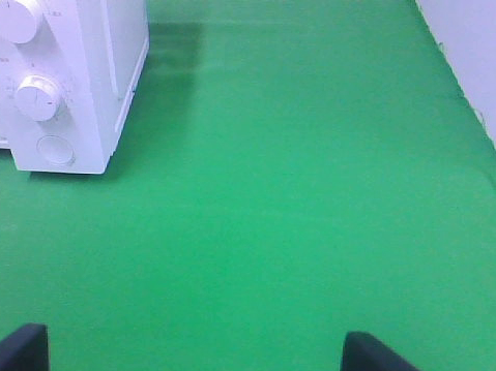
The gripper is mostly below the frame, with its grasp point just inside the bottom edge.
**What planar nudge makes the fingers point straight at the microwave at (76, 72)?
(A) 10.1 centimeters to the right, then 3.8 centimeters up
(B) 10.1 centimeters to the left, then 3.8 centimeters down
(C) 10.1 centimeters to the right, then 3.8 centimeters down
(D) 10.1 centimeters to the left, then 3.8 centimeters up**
(D)

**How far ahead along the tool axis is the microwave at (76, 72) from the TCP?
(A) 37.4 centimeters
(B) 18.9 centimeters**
(A)

